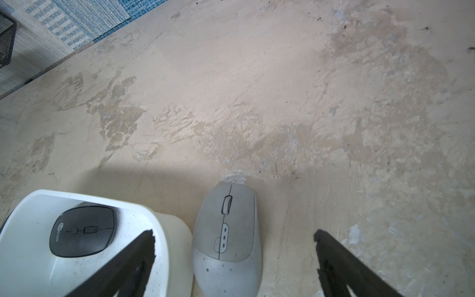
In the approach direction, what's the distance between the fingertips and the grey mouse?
About 41 millimeters.
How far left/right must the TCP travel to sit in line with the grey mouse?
Left: 8 millimeters.
